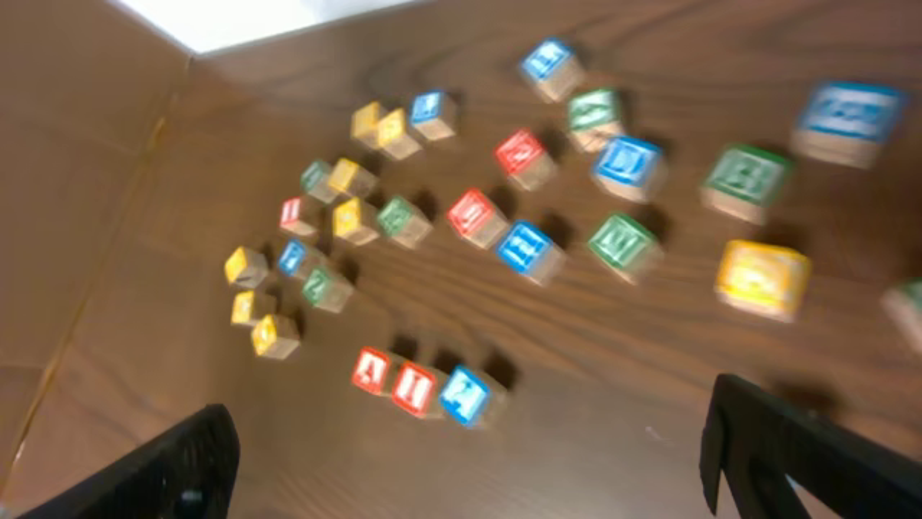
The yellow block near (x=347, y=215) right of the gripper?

Nope.

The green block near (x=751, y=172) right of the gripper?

Yep.

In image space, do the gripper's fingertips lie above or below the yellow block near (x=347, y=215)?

Below.

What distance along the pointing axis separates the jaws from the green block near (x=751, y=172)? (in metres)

Roughly 0.184 m.

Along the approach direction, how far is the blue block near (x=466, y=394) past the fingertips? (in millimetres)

Roughly 174 mm.

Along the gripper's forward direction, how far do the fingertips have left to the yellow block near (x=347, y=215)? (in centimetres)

Roughly 33.6 cm.

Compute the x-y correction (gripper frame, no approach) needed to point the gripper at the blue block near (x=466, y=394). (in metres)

Right 0.005 m and down 0.141 m.

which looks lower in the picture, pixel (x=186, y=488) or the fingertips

Pixel (x=186, y=488).

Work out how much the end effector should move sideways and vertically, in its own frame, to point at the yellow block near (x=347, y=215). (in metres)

Left 0.102 m and down 0.073 m.

